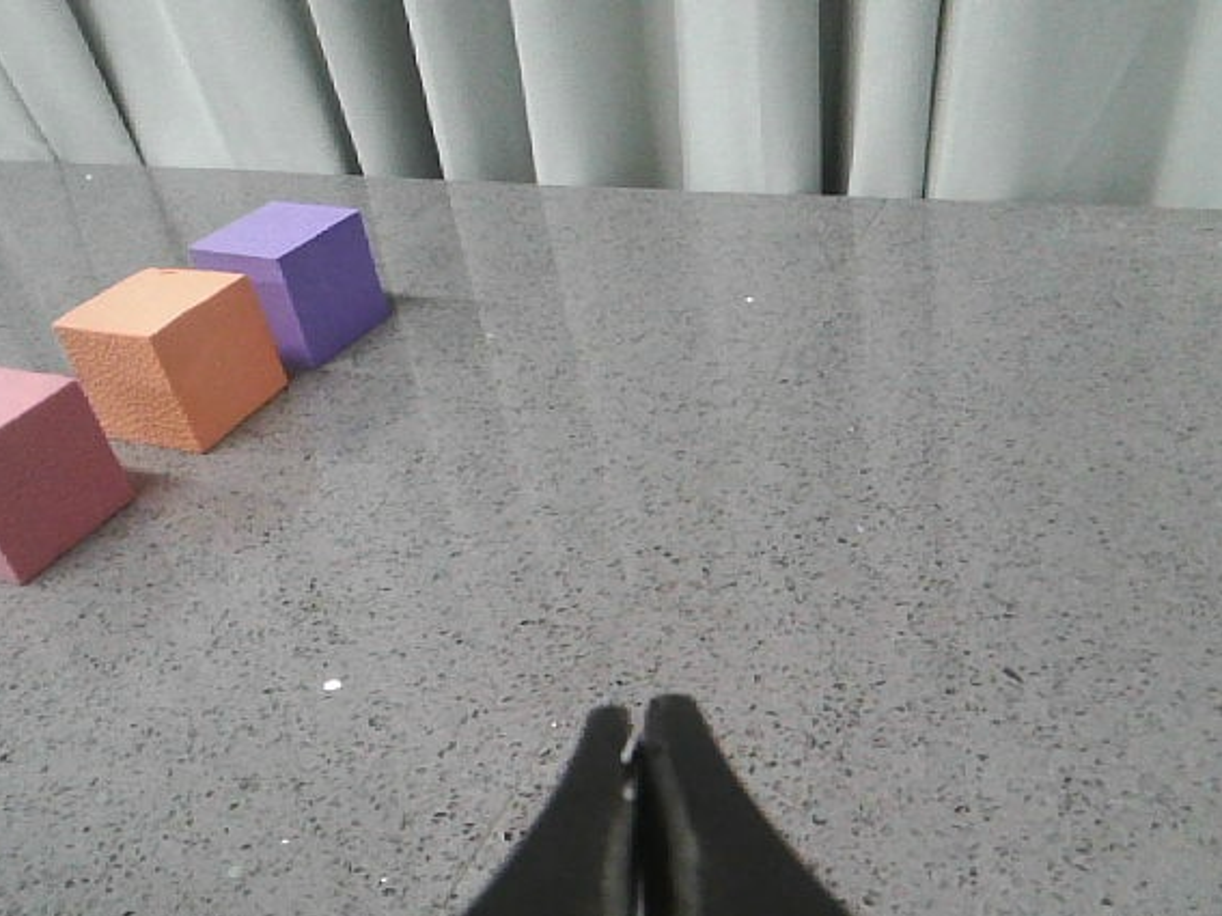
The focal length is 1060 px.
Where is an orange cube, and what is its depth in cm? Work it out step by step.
Pixel: (173, 350)
Edges: (136, 273), (219, 439)
Size in pixels = √((219 - 136)² + (439 - 273)²) = 186 px
Actual size ≈ 8.7 cm
Distance from the camera = focal length · actual size / size in pixels = 1060 · 8.7 / 186 = 49.6 cm
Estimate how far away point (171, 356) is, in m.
0.453
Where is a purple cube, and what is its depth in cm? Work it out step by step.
Pixel: (307, 259)
Edges: (255, 209), (352, 341)
Size in pixels = √((352 - 255)² + (341 - 209)²) = 164 px
Actual size ≈ 8.2 cm
Distance from the camera = focal length · actual size / size in pixels = 1060 · 8.2 / 164 = 53.0 cm
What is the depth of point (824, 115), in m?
0.625
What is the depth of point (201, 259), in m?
0.522
